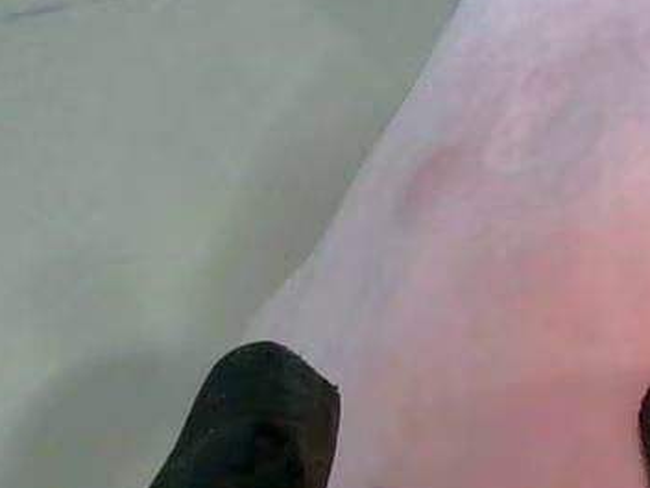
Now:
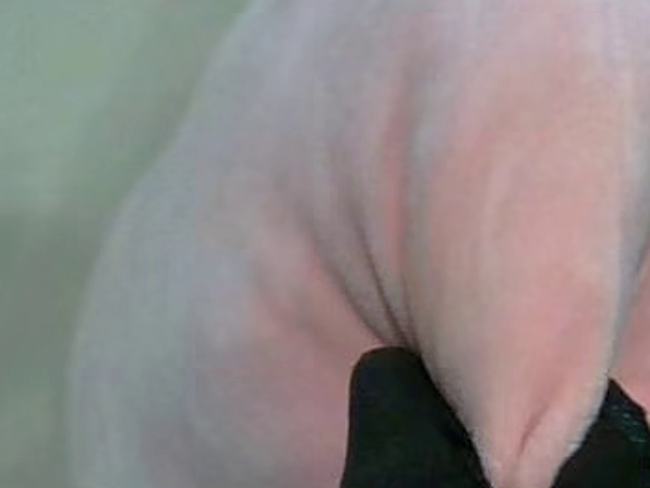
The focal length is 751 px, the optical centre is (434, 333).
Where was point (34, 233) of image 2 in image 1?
[167, 367]
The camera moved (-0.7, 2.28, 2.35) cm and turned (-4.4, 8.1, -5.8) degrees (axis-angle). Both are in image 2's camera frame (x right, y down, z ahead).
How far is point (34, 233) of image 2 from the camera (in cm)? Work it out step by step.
In image 1: (167, 367)
Lens distortion: small
With the camera's turn undone = (167, 367) rotated by (4.4, -8.1, 5.8) degrees = (41, 275)
Parallax in y = 275 - 233 = 42 px
Pixels from centre = 275 - 333 = -58 px
Depth = (focal length · move down - pixels from centre · move ahead) / parallax = (751 · 2.28 - (-58) · 2.35) / 42 = (1712.28 - (-136.3)) / 42 = 1848.58 / 42 = 44.0 cm
